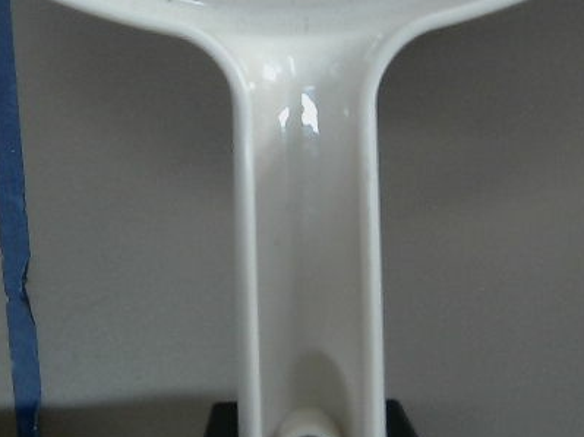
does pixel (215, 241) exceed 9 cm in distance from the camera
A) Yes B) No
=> A) Yes
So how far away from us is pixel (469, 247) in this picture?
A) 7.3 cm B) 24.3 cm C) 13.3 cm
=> B) 24.3 cm
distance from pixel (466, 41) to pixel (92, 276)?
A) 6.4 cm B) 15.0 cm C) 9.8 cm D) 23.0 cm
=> B) 15.0 cm
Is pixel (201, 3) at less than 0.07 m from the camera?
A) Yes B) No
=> B) No
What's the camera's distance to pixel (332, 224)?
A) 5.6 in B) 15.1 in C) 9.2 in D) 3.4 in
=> A) 5.6 in
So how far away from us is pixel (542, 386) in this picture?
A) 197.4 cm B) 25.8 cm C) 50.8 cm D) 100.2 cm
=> B) 25.8 cm
